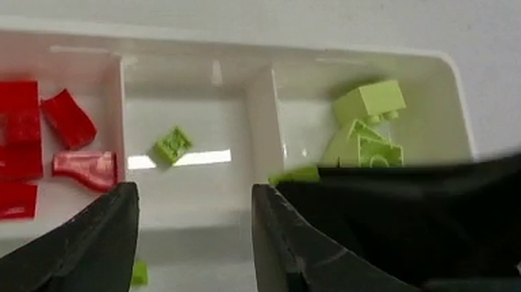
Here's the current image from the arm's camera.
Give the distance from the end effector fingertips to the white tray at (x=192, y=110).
17.3 centimeters
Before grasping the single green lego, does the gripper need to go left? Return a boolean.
true
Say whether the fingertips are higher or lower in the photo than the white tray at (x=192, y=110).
lower
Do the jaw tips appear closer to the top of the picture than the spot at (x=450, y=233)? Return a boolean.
true
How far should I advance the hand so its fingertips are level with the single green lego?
10.3 centimeters
